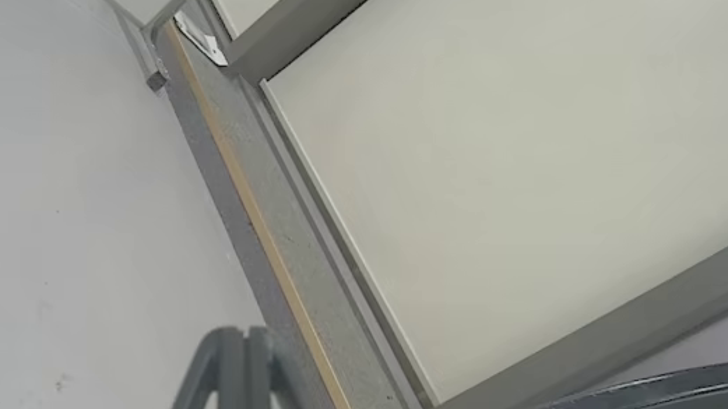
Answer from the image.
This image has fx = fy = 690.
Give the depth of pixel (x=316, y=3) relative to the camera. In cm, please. 200.4
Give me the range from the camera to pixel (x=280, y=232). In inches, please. 64.6
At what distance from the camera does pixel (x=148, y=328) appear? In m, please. 1.183
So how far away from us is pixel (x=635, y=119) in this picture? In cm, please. 155.7
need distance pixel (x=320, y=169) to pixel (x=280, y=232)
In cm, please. 33.4
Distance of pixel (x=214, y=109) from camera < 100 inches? yep
